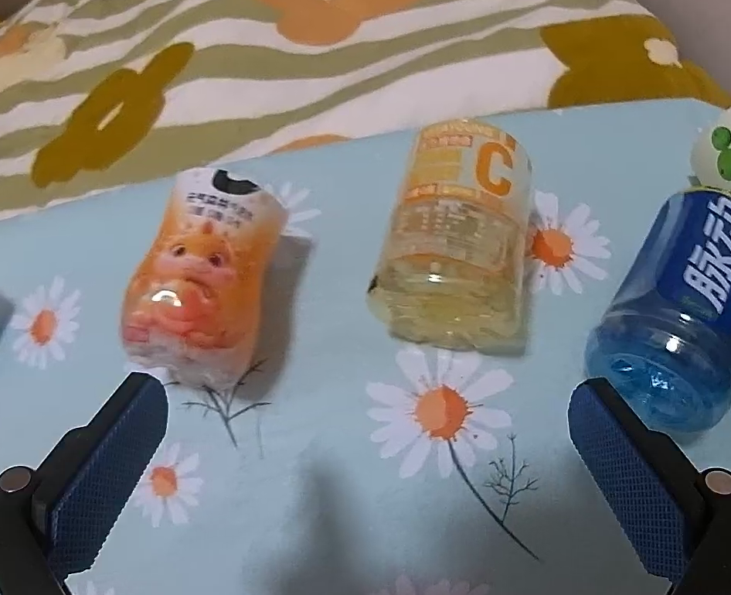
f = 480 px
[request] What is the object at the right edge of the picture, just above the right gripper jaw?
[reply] It is a blue drink bottle with white Chinese characters on its label.
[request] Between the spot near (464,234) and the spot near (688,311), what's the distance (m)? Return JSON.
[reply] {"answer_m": 0.086}
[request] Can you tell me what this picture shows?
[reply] A gripper's two jaws reach over a light blue daisy-print surface with several drink bottles lying on it, and a patterned fabric with wavy green stripes and flowers is behind.
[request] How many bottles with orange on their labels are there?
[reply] There are two bottles with orange on their labels.
